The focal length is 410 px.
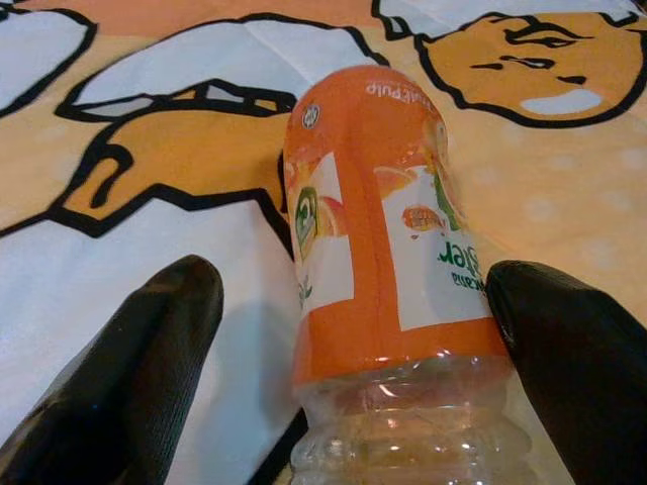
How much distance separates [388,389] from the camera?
0.08 m

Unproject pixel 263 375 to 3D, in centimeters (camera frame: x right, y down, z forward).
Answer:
(-1.7, 3.7, 11.3)

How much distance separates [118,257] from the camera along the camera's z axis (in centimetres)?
13.5

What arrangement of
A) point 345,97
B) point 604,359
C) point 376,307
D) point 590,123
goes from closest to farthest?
point 604,359 → point 376,307 → point 345,97 → point 590,123

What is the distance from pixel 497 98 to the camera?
0.19 m

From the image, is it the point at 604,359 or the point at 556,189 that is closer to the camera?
the point at 604,359

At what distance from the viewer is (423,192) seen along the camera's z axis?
10.5 cm

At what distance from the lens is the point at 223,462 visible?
101 mm

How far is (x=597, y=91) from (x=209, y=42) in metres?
0.19

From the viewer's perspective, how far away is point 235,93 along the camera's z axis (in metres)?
0.18

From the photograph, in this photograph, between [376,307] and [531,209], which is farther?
[531,209]

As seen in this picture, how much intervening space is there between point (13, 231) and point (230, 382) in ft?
0.30

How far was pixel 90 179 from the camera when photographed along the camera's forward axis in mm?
151

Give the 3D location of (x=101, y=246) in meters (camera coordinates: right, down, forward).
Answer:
(-0.075, 0.002, 0.137)

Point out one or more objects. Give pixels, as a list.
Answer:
- clear plastic bottle [375,263]

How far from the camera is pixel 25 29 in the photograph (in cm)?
21.5

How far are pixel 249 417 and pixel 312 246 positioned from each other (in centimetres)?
4.8

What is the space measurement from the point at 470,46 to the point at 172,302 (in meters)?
0.21
